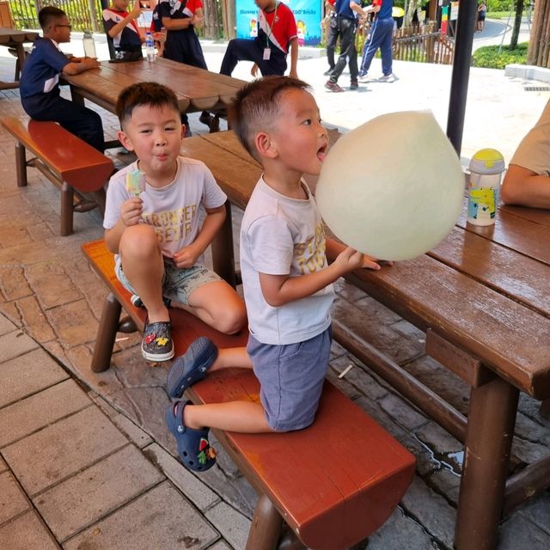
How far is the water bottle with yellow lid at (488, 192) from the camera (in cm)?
180.9
